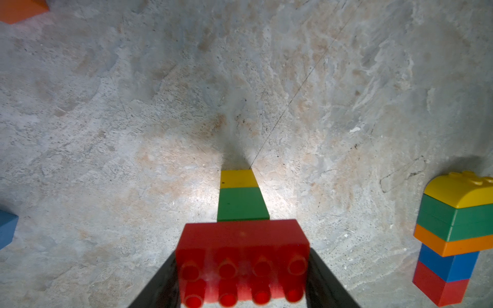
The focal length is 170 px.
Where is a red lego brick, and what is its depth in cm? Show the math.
Pixel: (240, 260)
Edge pixels: (177, 266), (307, 260)
Span in pixels = sqrt((307 - 177)^2 + (266 - 260)^2) = 130 px
Real span: about 6.1 cm
Depth = focal length * real span / span in pixels = 170 * 6.1 / 130 = 8.0 cm
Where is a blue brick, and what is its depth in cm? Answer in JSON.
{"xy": [442, 265], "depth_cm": 20.6}
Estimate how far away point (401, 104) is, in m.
0.17
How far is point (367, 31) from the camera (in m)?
0.15
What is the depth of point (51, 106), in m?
0.14
